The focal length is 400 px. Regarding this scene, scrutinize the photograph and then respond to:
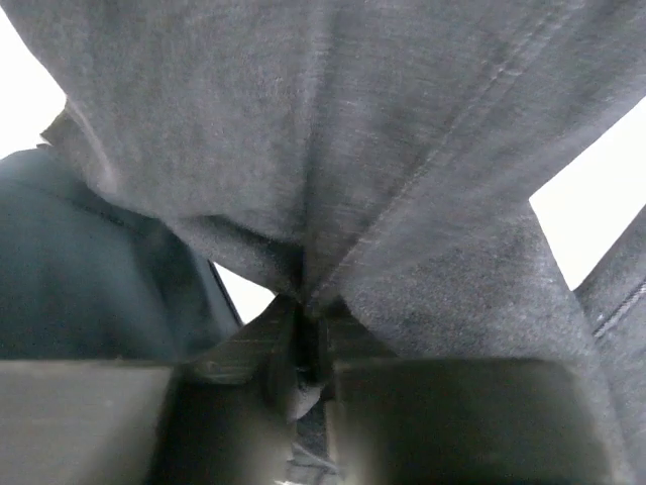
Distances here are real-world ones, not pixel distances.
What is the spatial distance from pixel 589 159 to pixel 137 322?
16.6 centimetres

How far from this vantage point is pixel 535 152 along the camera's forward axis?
0.341 ft

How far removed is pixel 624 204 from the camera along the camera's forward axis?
127 mm

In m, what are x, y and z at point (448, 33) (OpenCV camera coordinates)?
(0.030, -0.053, 0.096)

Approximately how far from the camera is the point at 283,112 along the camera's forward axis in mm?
108

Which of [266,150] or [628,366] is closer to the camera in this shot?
[266,150]

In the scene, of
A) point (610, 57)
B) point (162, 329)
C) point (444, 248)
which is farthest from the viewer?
point (162, 329)

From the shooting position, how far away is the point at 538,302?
0.120 metres

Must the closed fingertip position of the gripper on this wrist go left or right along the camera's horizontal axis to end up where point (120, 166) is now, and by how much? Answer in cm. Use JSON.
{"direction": "left", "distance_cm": 5.8}

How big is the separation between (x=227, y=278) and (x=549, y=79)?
138 mm

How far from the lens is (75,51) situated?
0.106m

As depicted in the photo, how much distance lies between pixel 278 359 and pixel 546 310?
0.289ft

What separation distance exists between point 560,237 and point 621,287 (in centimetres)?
2.5

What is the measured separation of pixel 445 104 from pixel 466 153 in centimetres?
1.4

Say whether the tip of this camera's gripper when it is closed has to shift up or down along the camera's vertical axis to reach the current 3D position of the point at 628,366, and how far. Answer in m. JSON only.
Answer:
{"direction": "down", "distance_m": 0.025}

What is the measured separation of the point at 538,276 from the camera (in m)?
0.118

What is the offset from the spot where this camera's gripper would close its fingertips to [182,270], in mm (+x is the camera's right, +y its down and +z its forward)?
(-56, -7, 19)

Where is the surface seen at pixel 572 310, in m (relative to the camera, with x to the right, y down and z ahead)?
(0.078, 0.020, 0.124)

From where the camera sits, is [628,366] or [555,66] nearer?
[555,66]

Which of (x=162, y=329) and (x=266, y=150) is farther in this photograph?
(x=162, y=329)

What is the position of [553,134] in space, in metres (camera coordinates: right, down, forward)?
(0.059, -0.029, 0.102)

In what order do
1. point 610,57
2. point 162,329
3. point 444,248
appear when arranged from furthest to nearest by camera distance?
point 162,329
point 444,248
point 610,57

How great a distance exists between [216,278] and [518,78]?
0.138 meters

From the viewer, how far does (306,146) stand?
0.367 ft

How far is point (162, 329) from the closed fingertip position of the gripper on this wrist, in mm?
62

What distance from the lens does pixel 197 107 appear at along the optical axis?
0.110 meters

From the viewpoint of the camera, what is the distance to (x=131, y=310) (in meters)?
0.149
